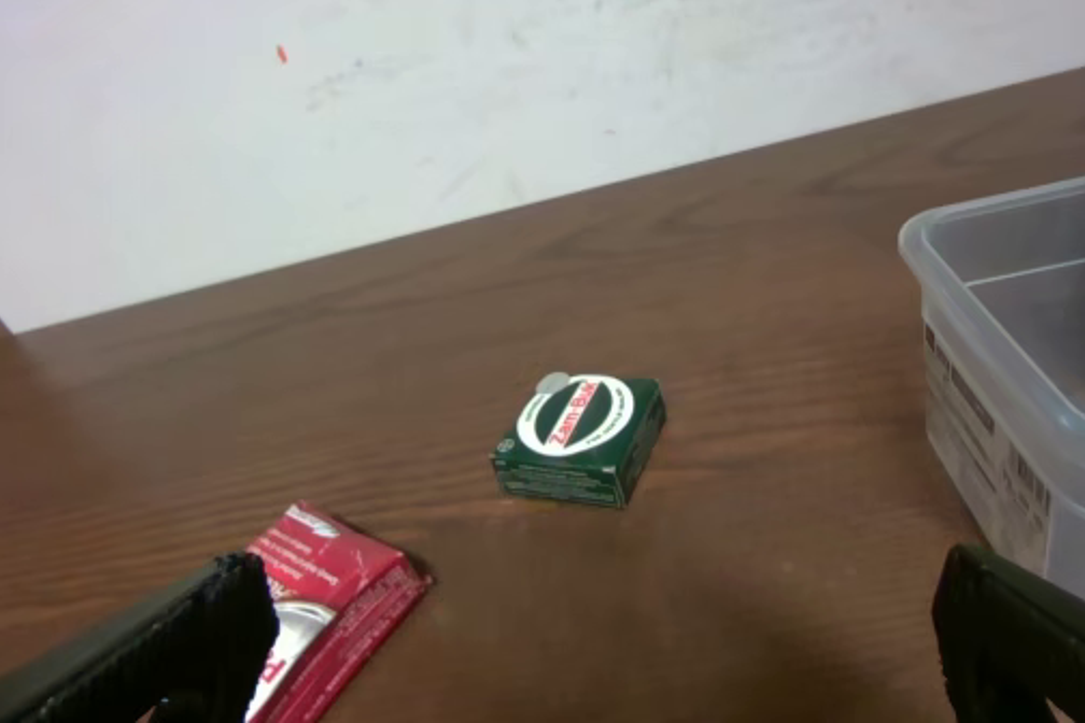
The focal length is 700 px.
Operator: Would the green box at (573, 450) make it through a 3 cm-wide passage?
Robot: no
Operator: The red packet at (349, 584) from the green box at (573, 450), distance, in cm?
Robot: 10.6 cm
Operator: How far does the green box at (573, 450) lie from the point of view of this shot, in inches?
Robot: 12.2 in
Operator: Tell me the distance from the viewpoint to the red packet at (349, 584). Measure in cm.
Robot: 26.9 cm
